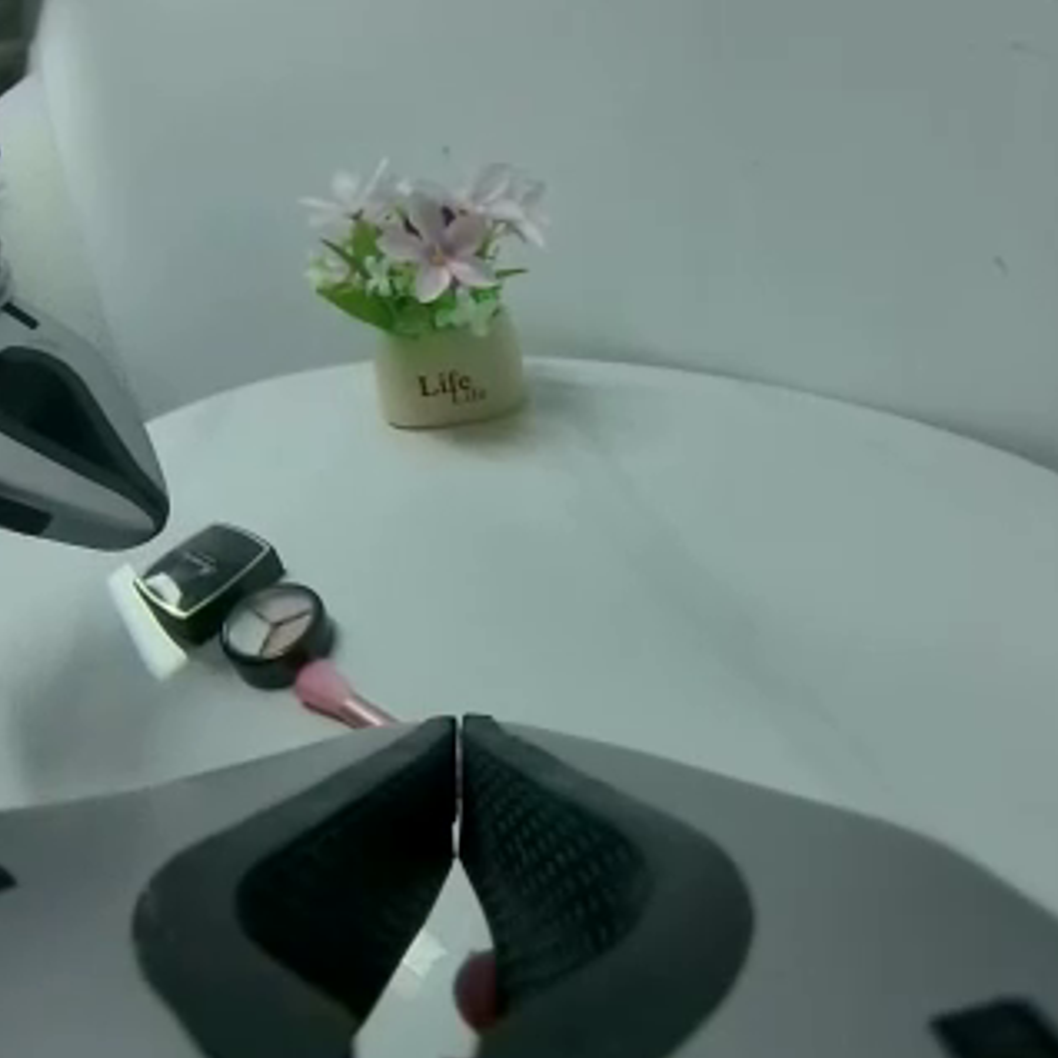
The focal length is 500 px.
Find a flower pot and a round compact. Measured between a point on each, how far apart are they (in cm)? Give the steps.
Flower pot: at (450, 377), depth ≈ 37.3 cm
Round compact: at (274, 630), depth ≈ 20.8 cm
Gap in the image plane ≈ 15.8 cm
Depth gap = 37.3 - 20.8 = 16.5 cm
Total distance = √(gap in the image plane² + depth gap²) = √(15.8² + 16.5²) = 22.8 cm
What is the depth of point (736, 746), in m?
0.153
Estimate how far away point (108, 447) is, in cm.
18.0
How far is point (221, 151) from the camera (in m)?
0.786
